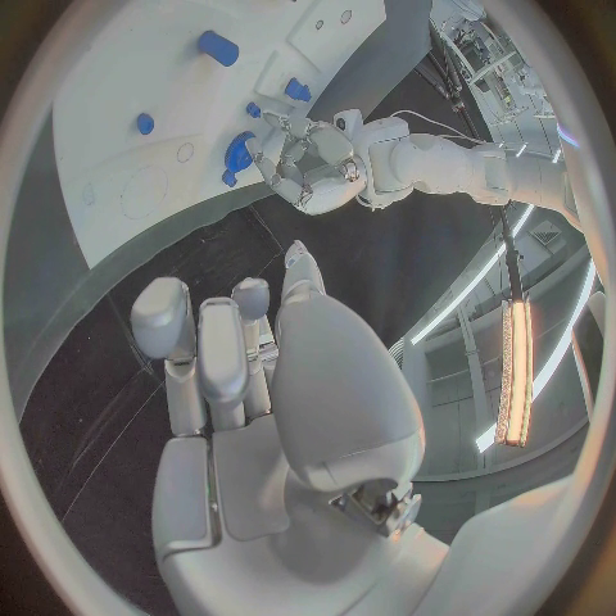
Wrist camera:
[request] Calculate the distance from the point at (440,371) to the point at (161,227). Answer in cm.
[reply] 333.4cm
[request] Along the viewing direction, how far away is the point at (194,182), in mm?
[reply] 201mm
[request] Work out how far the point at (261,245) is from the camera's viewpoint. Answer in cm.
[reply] 95.6cm
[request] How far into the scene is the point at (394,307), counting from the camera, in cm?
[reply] 115.1cm
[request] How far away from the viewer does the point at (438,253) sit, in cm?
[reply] 92.7cm
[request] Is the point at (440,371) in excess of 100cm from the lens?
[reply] yes
